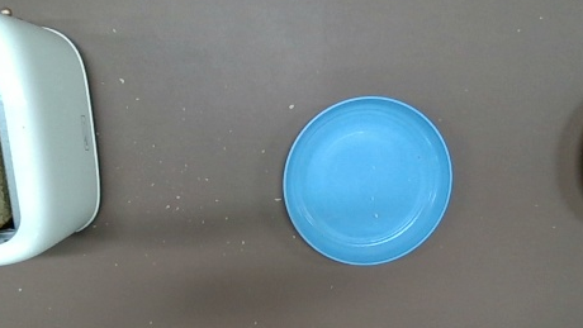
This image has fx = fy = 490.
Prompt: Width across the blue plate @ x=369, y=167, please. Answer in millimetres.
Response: 197 mm or so.

